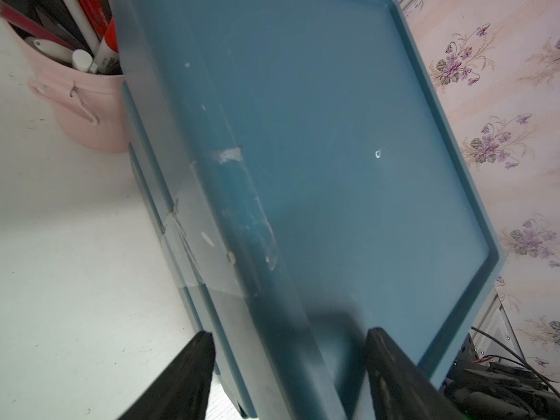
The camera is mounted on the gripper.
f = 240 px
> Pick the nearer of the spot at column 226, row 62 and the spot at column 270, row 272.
Going with the spot at column 270, row 272.
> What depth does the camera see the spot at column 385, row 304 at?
Somewhere near 11.3 cm.
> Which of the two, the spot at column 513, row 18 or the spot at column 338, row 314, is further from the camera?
My answer is the spot at column 513, row 18.
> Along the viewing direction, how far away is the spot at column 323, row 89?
Its depth is about 12.2 cm.
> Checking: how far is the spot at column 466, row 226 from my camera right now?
Looks like 17.0 cm.
